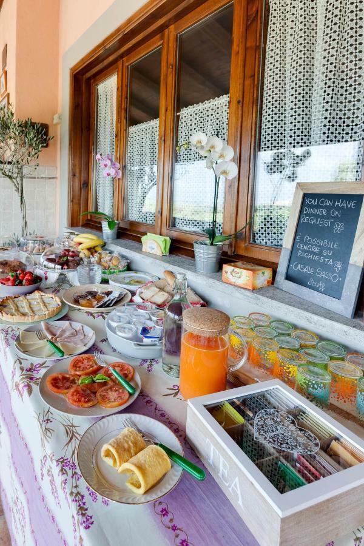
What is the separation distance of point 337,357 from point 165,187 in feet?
3.90

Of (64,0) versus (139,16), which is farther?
(64,0)

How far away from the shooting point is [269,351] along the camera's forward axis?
76cm

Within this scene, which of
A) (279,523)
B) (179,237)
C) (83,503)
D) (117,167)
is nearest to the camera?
(279,523)

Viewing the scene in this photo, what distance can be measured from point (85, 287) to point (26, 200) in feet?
5.75

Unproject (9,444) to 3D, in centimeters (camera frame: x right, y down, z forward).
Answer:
(-49, 49, 94)

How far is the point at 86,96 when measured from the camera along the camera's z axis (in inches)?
98.3

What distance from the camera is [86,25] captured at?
2.20 m

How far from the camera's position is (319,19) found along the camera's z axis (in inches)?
39.5

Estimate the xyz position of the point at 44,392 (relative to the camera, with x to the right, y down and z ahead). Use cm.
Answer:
(-29, 25, 70)

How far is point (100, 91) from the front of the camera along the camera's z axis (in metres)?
2.37

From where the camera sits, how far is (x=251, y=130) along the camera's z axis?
1.21 meters

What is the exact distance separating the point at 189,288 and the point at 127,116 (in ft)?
4.21

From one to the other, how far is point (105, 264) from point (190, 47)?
1.10 meters

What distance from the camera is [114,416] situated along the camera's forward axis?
2.04 ft

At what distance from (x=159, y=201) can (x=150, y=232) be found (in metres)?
0.20

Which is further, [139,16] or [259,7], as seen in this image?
[139,16]

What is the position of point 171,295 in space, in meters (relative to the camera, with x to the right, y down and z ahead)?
(-0.04, 0.09, 1.30)

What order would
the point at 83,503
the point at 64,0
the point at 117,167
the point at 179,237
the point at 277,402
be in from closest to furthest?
1. the point at 83,503
2. the point at 277,402
3. the point at 179,237
4. the point at 117,167
5. the point at 64,0

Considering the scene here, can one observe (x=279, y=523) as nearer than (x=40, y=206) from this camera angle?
Yes

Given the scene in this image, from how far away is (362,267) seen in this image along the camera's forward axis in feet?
2.65

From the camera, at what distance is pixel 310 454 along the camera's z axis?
0.48 meters

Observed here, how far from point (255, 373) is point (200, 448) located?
0.94 ft
